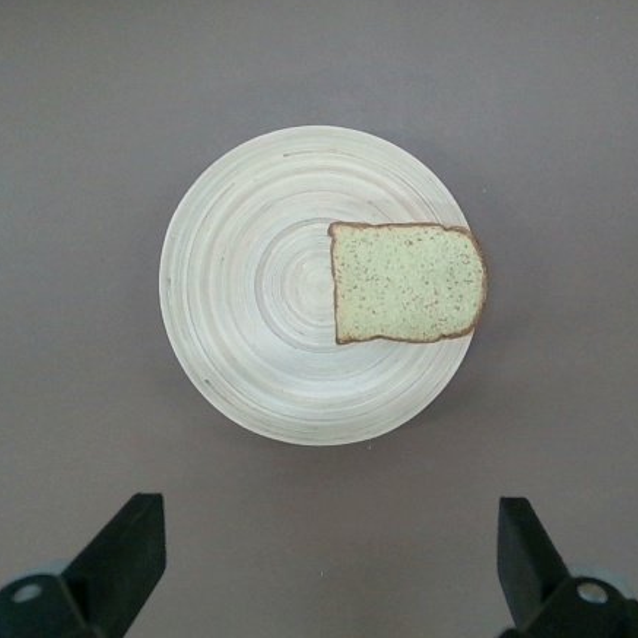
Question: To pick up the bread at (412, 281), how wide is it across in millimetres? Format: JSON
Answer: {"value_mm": 139}

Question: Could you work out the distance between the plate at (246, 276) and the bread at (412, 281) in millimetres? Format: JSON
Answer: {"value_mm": 161}

